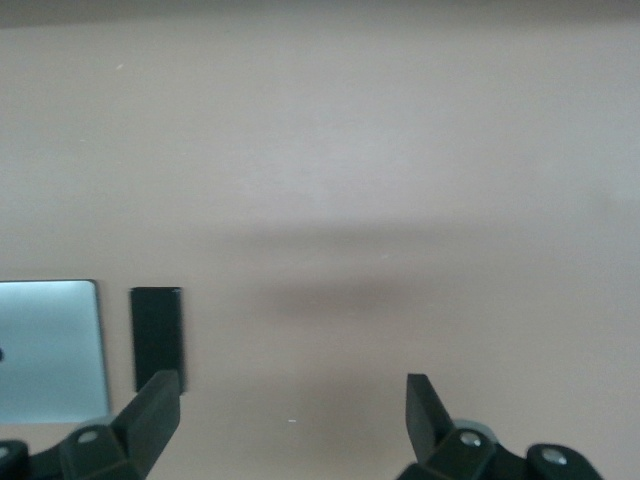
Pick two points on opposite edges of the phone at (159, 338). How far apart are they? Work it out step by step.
Physical size ~ 7.2 cm
Edges: (133, 340), (182, 338)
Size in pixels = sqrt((182 - 133)**2 + (340 - 338)**2) = 49 px
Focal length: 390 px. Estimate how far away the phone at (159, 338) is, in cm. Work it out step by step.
Depth = focal length * physical size / size in pixels = 390 * 7.2 / 49 = 57.3 cm
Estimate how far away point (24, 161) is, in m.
0.53
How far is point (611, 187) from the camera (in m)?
0.52
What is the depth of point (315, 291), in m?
0.54
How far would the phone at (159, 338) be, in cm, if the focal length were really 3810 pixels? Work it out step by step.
Depth = focal length * physical size / size in pixels = 3810 * 7.2 / 49 = 559.8 cm
